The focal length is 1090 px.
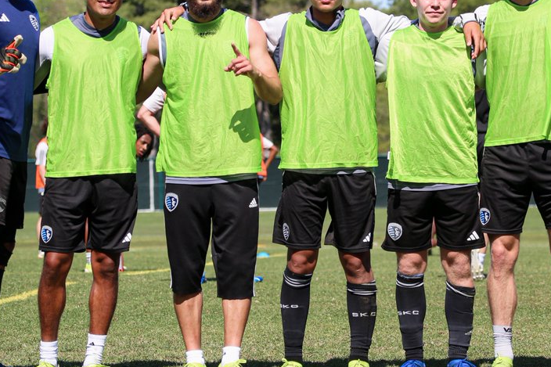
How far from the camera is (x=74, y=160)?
5.70 m

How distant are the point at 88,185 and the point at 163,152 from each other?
443mm

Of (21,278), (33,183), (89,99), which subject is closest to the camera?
(89,99)

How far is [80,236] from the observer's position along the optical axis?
582cm

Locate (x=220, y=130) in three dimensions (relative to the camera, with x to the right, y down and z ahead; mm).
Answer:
(-290, -280, 5736)

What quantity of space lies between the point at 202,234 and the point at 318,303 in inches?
128

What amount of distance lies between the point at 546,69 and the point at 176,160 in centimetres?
200

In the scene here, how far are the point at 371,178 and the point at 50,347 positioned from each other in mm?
1915

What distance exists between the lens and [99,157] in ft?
18.7

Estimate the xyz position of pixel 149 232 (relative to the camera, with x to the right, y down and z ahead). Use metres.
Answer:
(-2.46, 0.96, 21.49)

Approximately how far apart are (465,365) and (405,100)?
1414 mm

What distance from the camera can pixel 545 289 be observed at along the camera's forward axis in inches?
378

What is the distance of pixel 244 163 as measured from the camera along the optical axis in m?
5.76

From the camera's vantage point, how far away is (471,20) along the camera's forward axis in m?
5.72

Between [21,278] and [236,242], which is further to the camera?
[21,278]

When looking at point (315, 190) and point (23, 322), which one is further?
point (23, 322)

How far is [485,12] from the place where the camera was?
19.1ft

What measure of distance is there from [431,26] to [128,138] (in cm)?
171

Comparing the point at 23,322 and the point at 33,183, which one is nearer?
the point at 23,322

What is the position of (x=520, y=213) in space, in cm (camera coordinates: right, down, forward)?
(131, 16, 575)

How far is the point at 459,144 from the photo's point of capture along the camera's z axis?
567cm

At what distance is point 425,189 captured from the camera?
572 cm

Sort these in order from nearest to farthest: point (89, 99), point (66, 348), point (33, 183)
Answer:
point (89, 99) < point (66, 348) < point (33, 183)
